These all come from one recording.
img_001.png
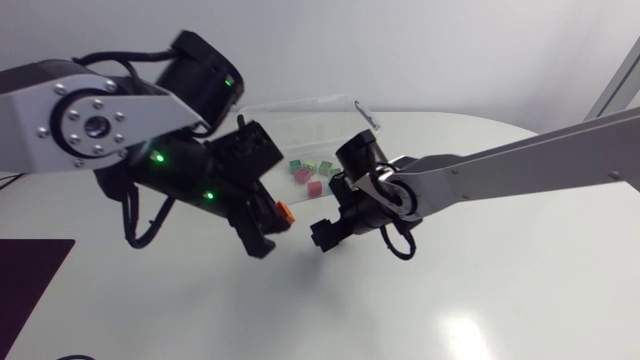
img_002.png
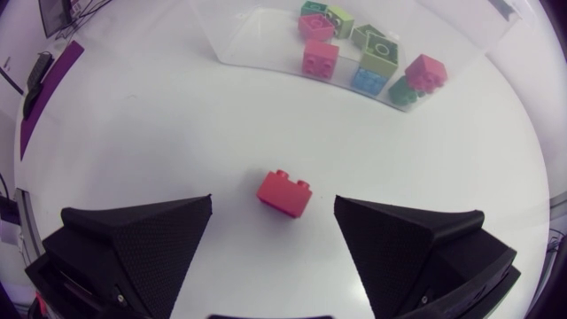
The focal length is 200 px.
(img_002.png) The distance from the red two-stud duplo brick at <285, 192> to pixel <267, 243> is 49 mm.
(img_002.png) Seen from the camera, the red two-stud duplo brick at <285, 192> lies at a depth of 125 mm.
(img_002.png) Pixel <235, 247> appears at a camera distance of 141 mm.
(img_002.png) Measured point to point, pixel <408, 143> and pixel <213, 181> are 188 mm apart.
